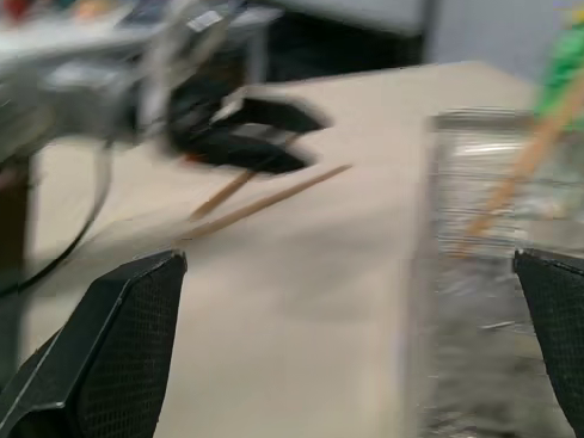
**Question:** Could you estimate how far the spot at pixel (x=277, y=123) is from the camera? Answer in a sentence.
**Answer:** The distance from the camera to the spot at pixel (x=277, y=123) is 37.6 centimetres.

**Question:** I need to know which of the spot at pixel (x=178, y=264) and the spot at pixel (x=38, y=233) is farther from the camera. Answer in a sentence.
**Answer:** For the spot at pixel (x=178, y=264) versus the spot at pixel (x=38, y=233), the deeper object is the spot at pixel (x=38, y=233).

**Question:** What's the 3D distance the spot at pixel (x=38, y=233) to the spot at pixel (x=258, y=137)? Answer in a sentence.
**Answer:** The spot at pixel (x=258, y=137) lies at a distance from the spot at pixel (x=38, y=233) of about 25.1 centimetres.

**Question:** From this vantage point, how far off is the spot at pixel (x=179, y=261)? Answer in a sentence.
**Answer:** The z-distance from the camera to the spot at pixel (x=179, y=261) is 9.6 centimetres.

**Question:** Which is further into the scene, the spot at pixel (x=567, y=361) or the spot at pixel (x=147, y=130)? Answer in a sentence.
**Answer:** Comparing how far the spot at pixel (x=567, y=361) and the spot at pixel (x=147, y=130) are from the camera, the farther is the spot at pixel (x=147, y=130).

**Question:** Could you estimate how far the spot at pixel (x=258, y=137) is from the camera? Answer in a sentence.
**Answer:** The spot at pixel (x=258, y=137) is at a depth of 35.6 centimetres.

